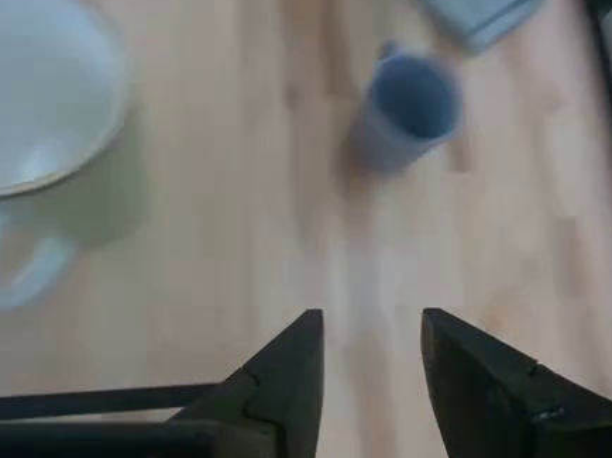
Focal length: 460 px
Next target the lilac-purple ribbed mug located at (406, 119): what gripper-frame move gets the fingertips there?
Right: 70 millimetres, up: 12 millimetres, forward: 402 millimetres.
